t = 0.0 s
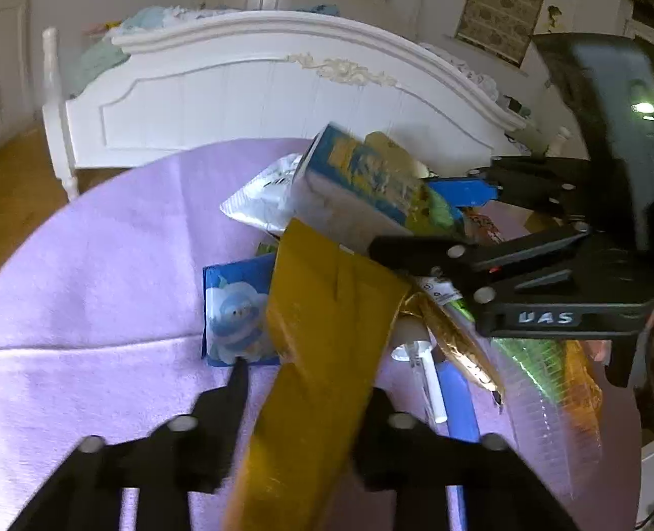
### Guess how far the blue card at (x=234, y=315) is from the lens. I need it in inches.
5 inches

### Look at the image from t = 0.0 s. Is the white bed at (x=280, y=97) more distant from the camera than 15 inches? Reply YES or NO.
YES

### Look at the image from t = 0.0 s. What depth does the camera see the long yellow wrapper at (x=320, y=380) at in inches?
4 inches

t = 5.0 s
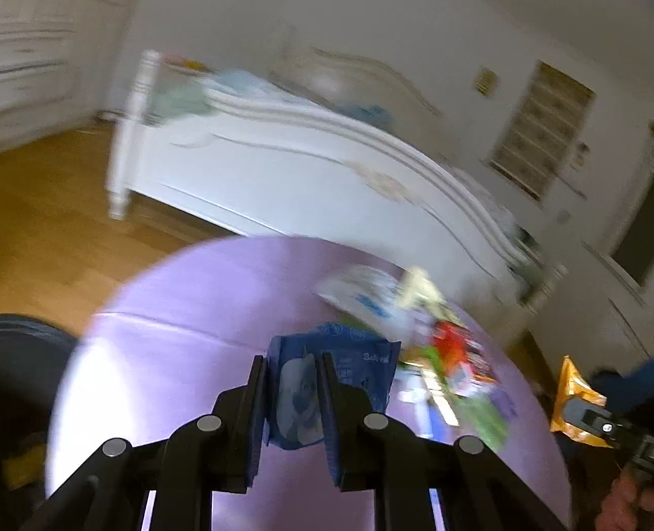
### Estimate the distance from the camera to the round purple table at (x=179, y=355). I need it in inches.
7 inches

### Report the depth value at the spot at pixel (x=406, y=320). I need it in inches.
14 inches

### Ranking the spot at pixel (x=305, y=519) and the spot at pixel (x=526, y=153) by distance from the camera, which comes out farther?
the spot at pixel (x=526, y=153)

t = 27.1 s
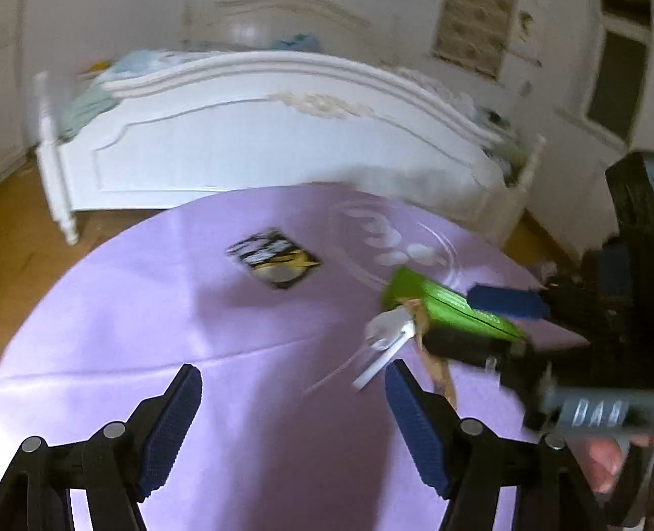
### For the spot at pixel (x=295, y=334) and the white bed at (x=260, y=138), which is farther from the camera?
the white bed at (x=260, y=138)

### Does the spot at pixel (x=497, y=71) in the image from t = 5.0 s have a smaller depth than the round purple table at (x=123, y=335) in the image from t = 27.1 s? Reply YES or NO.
NO

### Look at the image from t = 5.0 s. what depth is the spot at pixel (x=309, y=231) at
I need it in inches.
45 inches

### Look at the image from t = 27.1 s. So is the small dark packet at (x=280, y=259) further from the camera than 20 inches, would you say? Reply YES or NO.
NO

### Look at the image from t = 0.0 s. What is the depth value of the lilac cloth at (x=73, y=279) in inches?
5 inches

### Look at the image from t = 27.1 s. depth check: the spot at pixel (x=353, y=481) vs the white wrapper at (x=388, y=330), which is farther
the white wrapper at (x=388, y=330)

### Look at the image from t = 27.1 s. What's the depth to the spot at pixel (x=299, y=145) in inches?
37 inches

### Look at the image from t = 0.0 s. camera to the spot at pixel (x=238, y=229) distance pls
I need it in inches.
8 inches

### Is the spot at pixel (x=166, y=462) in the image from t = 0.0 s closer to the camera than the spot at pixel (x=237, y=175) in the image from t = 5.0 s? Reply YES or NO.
YES

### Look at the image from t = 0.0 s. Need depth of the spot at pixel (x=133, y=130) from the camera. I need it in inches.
31 inches

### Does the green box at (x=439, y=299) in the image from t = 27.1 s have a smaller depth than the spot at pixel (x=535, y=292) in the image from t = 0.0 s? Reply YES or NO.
NO

